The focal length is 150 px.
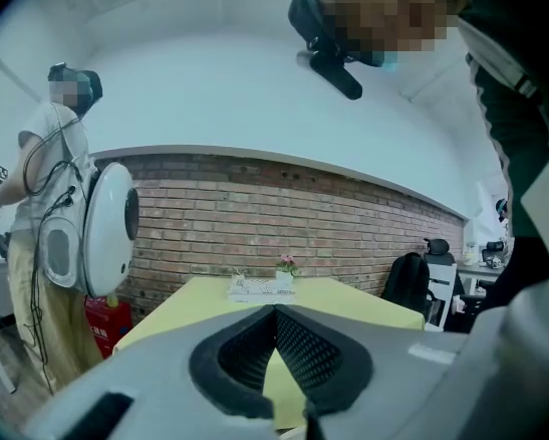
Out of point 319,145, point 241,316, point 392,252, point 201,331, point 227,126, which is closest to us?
point 201,331

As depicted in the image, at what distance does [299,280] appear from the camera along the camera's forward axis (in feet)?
2.610

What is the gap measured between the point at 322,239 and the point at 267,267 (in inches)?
15.06

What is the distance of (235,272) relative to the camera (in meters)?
0.779

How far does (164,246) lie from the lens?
0.716 m

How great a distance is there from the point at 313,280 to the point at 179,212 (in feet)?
2.787

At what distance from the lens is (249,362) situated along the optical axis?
64 mm

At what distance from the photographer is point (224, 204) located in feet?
2.690

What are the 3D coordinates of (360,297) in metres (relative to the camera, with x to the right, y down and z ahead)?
(0.353, 0.309, 0.524)

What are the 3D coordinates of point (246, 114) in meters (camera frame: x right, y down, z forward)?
(-0.153, -0.603, 0.763)

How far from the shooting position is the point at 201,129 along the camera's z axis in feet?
2.295

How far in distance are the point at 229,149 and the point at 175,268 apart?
0.710 meters

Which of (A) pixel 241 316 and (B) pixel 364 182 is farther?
(B) pixel 364 182

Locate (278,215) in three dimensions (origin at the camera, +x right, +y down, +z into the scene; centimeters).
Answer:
(2.4, -2.7, 87.7)

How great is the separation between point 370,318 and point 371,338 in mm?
447

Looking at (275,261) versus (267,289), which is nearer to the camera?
(267,289)

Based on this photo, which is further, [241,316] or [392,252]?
[392,252]

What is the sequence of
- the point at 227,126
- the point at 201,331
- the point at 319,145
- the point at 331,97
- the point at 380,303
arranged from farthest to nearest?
the point at 331,97 > the point at 319,145 > the point at 227,126 > the point at 380,303 > the point at 201,331

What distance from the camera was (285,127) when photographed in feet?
2.641

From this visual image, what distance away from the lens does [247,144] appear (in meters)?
0.744

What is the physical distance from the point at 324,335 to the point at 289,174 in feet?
3.066

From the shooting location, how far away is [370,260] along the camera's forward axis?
3.223 feet

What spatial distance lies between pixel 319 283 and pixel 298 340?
755 millimetres
